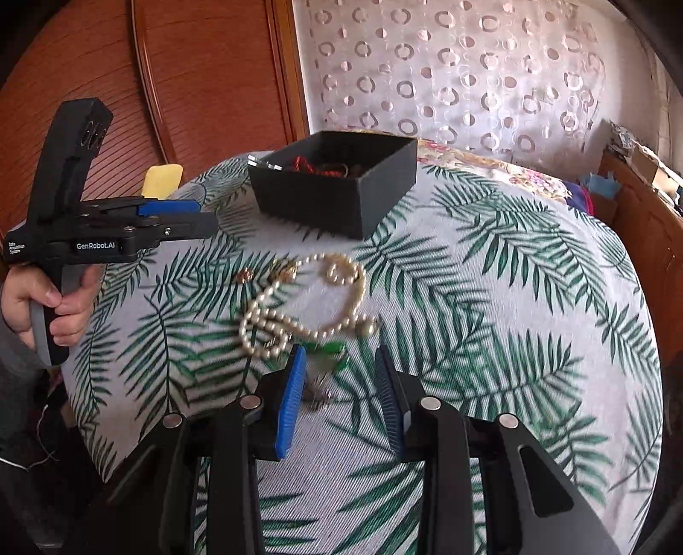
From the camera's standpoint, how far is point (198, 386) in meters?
0.139

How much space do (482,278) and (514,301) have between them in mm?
30

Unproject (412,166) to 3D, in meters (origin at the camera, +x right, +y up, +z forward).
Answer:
(0.075, 0.127, 0.247)

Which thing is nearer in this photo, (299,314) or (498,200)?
(299,314)

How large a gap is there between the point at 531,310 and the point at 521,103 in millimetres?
1984

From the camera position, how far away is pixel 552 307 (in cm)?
14.5

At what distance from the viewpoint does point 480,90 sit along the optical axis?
4.083ft

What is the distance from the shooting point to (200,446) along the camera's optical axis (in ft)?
0.204

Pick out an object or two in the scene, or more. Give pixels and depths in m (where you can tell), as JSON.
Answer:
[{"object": "pearl necklace", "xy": [299, 299]}, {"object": "black box", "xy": [342, 188], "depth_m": 0.184}]

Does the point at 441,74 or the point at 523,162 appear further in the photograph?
the point at 523,162

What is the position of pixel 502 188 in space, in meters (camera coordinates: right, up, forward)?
(0.201, 0.123, 0.264)

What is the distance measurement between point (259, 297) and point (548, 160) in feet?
7.126

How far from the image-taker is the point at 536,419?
0.328 feet

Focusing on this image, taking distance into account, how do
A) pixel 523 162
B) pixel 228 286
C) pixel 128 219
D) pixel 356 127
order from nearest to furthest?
pixel 128 219
pixel 228 286
pixel 523 162
pixel 356 127

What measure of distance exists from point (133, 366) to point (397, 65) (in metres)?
2.180

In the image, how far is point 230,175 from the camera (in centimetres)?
38.0

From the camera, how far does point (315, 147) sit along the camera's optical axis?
289mm

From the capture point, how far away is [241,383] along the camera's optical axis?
0.456ft
